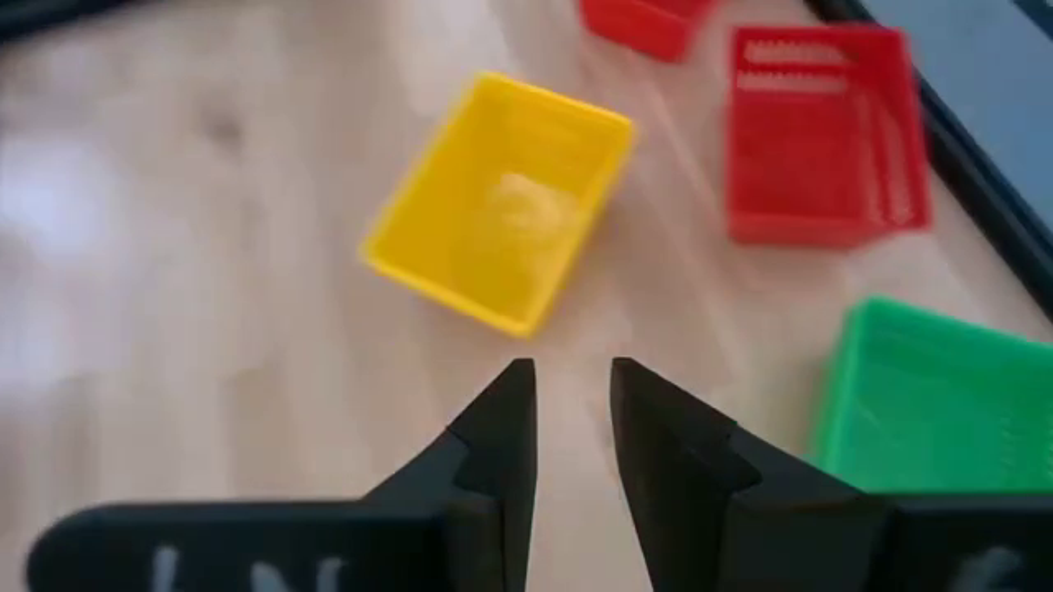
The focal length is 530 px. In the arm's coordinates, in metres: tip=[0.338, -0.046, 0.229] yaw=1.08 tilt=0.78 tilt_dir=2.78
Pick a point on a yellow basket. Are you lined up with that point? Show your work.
Yellow basket: at (496, 208)
Where the gripper would land if it went straight down: (592, 477)
Offset right in the picture ≈ -0.061 m
Offset up in the picture ≈ 0.187 m
Picture right, in the arm's axes = (cos(yaw), sin(yaw)) = (cos(1.08), sin(1.08)) = (0.471, 0.882)
Picture up, in the arm's axes = (-sin(yaw), cos(yaw)) = (-0.882, 0.471)
Move = offset right · picture right + offset up · picture up = -0.061 · (0.471, 0.882) + 0.187 · (-0.882, 0.471) = (-0.194, 0.034) m
New position = tip + move = (0.338, -0.046) + (-0.194, 0.034) = (0.144, -0.012) m
Length of the move = √((-0.194)² + 0.034²) = 0.197 m
Lined up (within 0.02 m)? 0.197 ≥ 0.02, so no
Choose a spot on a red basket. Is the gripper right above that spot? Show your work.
Red basket: at (828, 165)
Where the gripper would land if it went straight down: (592, 477)
Offset right in the picture ≈ 0.180 m
Offset up in the picture ≈ 0.212 m
Picture right, in the arm's axes = (cos(yaw), sin(yaw)) = (cos(1.08), sin(1.08)) = (0.471, 0.882)
Picture up, in the arm's axes = (-sin(yaw), cos(yaw)) = (-0.882, 0.471)
Move = offset right · picture right + offset up · picture up = 0.180 · (0.471, 0.882) + 0.212 · (-0.882, 0.471) = (-0.102, 0.259) m
New position = tip + move = (0.338, -0.046) + (-0.102, 0.259) = (0.236, 0.213) m
Length of the move = √((-0.102)² + 0.259²) = 0.278 m
Lined up (within 0.02 m)? 0.278 ≥ 0.02, so no
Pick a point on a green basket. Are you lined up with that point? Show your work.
Green basket: at (938, 408)
Where the gripper would land if it went straight down: (592, 477)
Offset right in the picture ≈ 0.207 m
Offset up in the picture ≈ 0.036 m
Picture right, in the arm's axes = (cos(yaw), sin(yaw)) = (cos(1.08), sin(1.08)) = (0.471, 0.882)
Picture up, in the arm's axes = (-sin(yaw), cos(yaw)) = (-0.882, 0.471)
Move = offset right · picture right + offset up · picture up = 0.207 · (0.471, 0.882) + 0.036 · (-0.882, 0.471) = (0.066, 0.200) m
New position = tip + move = (0.338, -0.046) + (0.066, 0.200) = (0.404, 0.154) m
Length of the move = √(0.066² + 0.200²) = 0.211 m
Lined up (within 0.02 m)? 0.211 ≥ 0.02, so no
